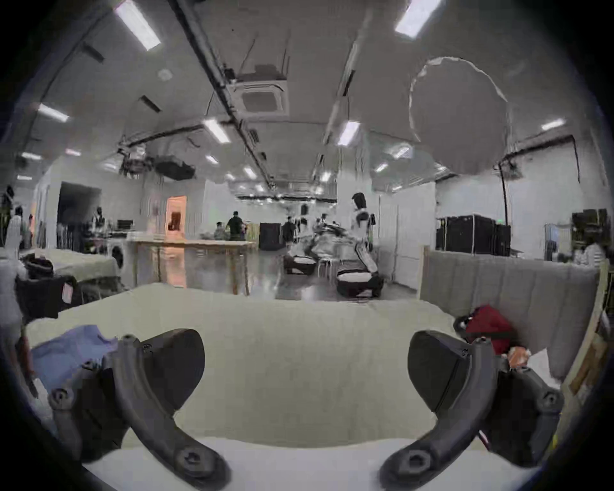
(1) Which object has the greater depth, point [340, 377] or point [271, 205]?
(A) point [340, 377] (B) point [271, 205]
Solution: (B)
(2) Which object has the greater depth, point [390, 371] or point [271, 125]?
(A) point [390, 371] (B) point [271, 125]
Solution: (B)
(3) Which object has the greater depth, point [411, 272] or point [218, 136]?
(A) point [218, 136] (B) point [411, 272]
Solution: (A)
(4) Find the distance between point [379, 226] and the camera.
(A) 3.92 metres (B) 5.69 metres
Solution: (A)
(5) Length of the straight line joining point [411, 272] and point [340, 377]?
(A) 5.95 metres (B) 2.87 metres
Solution: (B)
